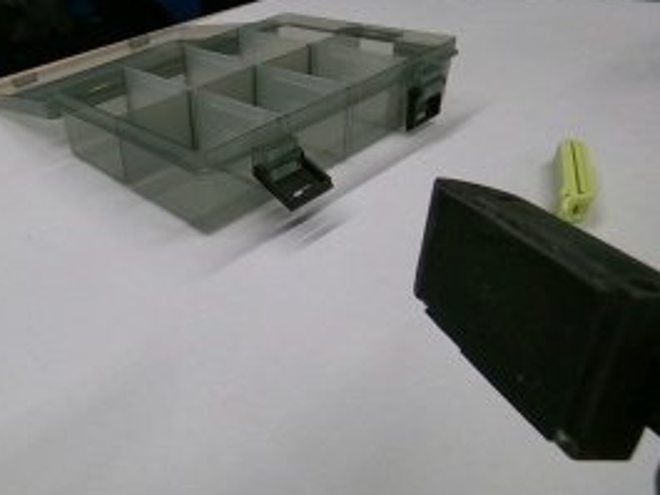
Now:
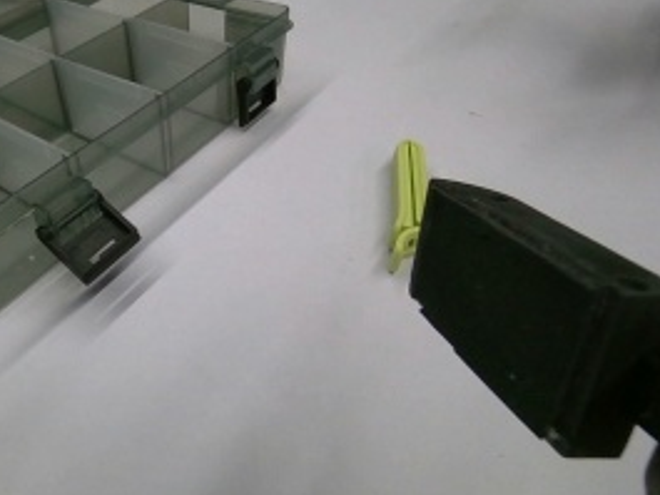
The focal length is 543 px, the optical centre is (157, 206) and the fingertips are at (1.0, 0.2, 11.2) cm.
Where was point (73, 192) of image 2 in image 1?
[281, 146]
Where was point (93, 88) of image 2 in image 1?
[286, 87]
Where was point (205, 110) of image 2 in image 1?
[374, 118]
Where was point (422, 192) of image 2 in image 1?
[586, 174]
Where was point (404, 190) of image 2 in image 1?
[568, 172]
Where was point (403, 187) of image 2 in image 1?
[567, 171]
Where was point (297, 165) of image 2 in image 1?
[462, 159]
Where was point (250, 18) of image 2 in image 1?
[417, 48]
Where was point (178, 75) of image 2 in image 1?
[362, 76]
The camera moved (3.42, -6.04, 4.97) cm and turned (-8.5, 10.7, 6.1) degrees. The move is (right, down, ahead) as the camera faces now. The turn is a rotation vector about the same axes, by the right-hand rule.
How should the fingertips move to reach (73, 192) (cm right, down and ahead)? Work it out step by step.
Same point in image 1: (281, 146)
Lens distortion: small
Corrected for the turn = (281, 146) rotated by (8.5, -10.7, -6.1) degrees = (168, 57)
Shift in y = 57 - 192 = -135 px
Pixels from centre = 57 - 206 = -149 px
Depth = (focal length * move down - pixels from centre * move ahead) / shift = (543 * (-6.04) - (-149) * 4.97) / (-135) = (-3279.72 - (-740.53)) / (-135) = -2539.19 / (-135) = 18.8 cm
Right of the camera = (x - centre x) * depth / focal length = (73 - 157) * 18.8 / 543 = -2.9 cm
Down from the camera = (y - centre y) * depth / focal length = (192 - 206) * 18.8 / 543 = -0.5 cm
Offset = (right, down, depth) - fingertips = (-2.9, -0.5, 18.8) - (1.0, 0.2, 11.2) = (-3.9, -0.7, 7.6) cm
Between the fingers? no
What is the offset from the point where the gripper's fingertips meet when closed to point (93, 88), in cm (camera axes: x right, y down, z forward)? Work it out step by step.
Same point in image 1: (286, 87)
Lens distortion: small
Corrected for the turn = (286, 87) rotated by (8.5, -10.7, -6.1) degrees = (168, -5)
Shift in y = -5 - 88 = -93 px
Pixels from centre = -5 - 206 = -211 px
Depth = (focal length * move down - pixels from centre * move ahead) / shift = (543 * (-6.04) - (-211) * 4.97) / (-93) = (-3279.72 - (-1048.67)) / (-93) = -2231.05 / (-93) = 24.0 cm
Right of the camera = (x - centre x) * depth / focal length = (93 - 157) * 24.0 / 543 = -2.8 cm
Down from the camera = (y - centre y) * depth / focal length = (88 - 206) * 24.0 / 543 = -5.2 cm
Offset = (right, down, depth) - fingertips = (-2.8, -5.2, 24.0) - (1.0, 0.2, 11.2) = (-3.8, -5.4, 12.8) cm
Between the fingers? no
